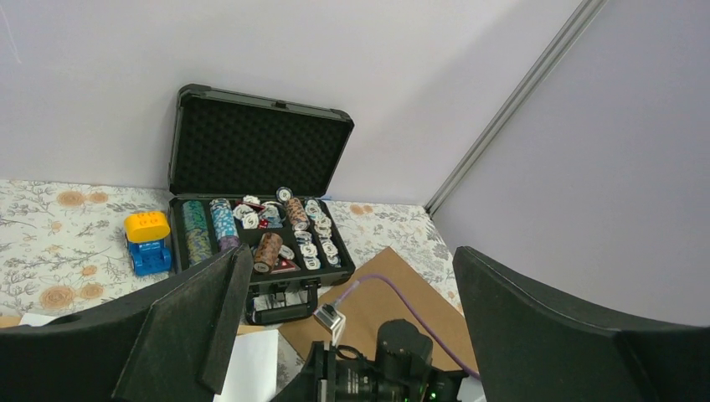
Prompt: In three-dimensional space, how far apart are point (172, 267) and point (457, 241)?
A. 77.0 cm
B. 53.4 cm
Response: A

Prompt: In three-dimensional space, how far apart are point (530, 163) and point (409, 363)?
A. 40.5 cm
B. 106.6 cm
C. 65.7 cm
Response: C

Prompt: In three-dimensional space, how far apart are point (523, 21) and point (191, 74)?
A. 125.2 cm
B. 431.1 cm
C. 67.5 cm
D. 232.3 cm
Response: C

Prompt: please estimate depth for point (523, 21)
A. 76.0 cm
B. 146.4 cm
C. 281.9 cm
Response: A

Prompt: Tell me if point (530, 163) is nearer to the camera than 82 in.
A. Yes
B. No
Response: A

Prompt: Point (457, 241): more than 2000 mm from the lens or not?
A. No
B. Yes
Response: A

